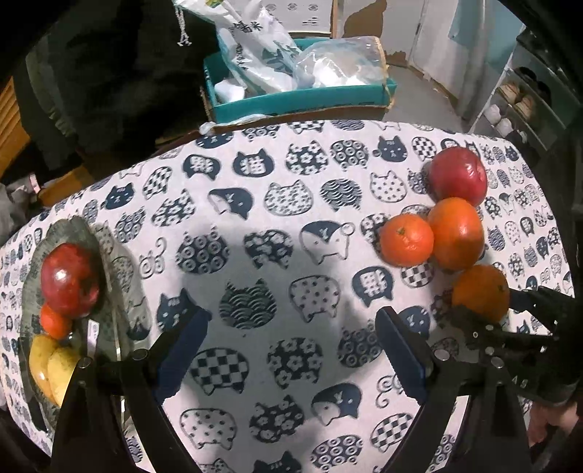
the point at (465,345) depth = 14.9 centimeters
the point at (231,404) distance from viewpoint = 11.9 centimeters
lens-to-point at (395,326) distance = 8.7 centimeters
